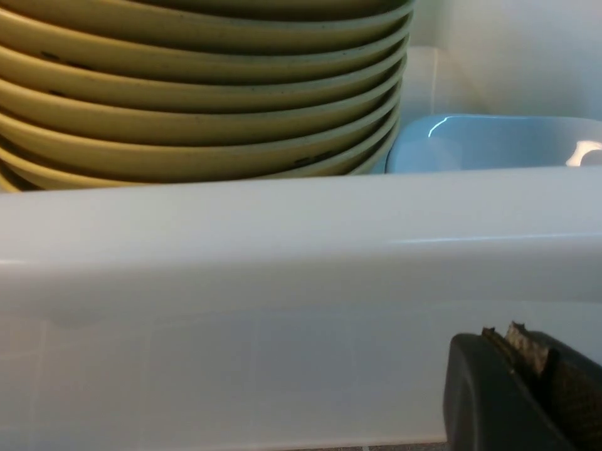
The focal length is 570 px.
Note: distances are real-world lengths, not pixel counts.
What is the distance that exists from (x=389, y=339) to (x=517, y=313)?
0.097ft

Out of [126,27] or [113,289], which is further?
[126,27]

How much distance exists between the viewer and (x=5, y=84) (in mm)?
199

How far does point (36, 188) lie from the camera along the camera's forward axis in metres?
0.23

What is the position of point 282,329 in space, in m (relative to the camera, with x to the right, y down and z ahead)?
(-0.004, 0.024, 0.131)

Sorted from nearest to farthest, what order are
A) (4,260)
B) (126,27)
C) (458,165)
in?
1. (4,260)
2. (126,27)
3. (458,165)

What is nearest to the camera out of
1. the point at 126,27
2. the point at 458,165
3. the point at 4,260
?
the point at 4,260

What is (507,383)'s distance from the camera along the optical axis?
95 mm

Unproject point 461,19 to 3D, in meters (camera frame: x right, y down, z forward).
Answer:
(0.155, -0.199, 0.558)

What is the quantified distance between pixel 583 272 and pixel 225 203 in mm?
76

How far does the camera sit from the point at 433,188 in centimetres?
12.4

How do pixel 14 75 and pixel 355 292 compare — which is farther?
pixel 14 75

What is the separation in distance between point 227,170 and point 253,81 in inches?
1.31

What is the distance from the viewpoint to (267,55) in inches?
7.42

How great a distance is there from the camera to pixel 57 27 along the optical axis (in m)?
0.18

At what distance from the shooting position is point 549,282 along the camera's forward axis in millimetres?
122

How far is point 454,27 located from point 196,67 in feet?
1.49

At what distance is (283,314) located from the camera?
0.415ft

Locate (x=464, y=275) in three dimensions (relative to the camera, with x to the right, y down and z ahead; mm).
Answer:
(34, 10, 119)

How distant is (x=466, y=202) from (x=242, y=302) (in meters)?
0.05

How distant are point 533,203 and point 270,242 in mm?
56

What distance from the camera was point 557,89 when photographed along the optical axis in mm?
382

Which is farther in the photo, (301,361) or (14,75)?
(14,75)
